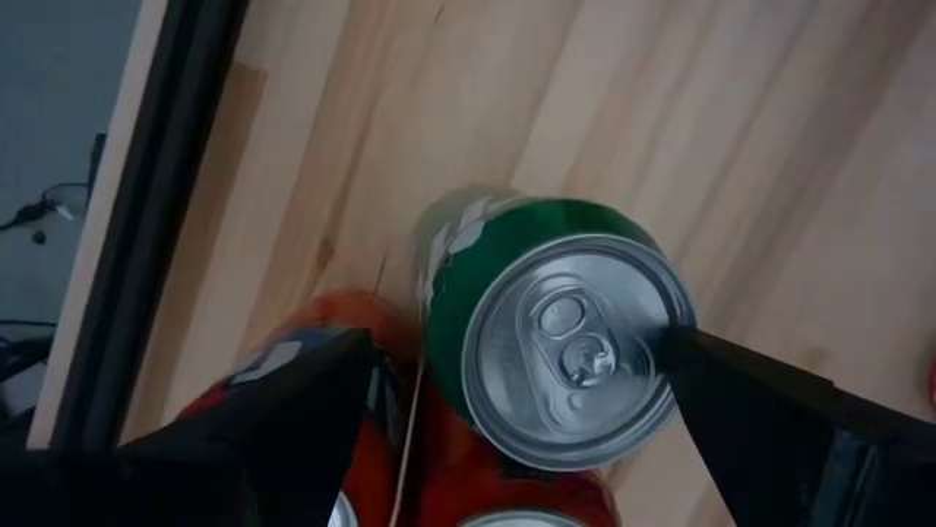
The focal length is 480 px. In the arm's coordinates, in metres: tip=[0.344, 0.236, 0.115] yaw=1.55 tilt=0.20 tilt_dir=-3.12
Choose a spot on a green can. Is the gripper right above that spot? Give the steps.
Green can: at (563, 330)
Where the gripper would land: (515, 350)
Error right in the image: about 0.009 m
Error up in the image: about 0.007 m
Image right, in the arm's axes = (cos(yaw), sin(yaw)) = (cos(1.55), sin(1.55)) = (0.021, 1.000)
Image up, in the arm's axes = (-sin(yaw), cos(yaw)) = (-1.000, 0.021)
Move = error right * image right + error up * image up = 0.009 * (0.021, 1.000) + 0.007 * (-1.000, 0.021) = (-0.007, 0.009) m
Target = tip + move = (0.344, 0.236) + (-0.007, 0.009) = (0.337, 0.245) m
Length of the move = sqrt((-0.007)^2 + 0.009^2) = 0.011 m
Lined up (within 0.02 m)? 0.011 < 0.02, so yes
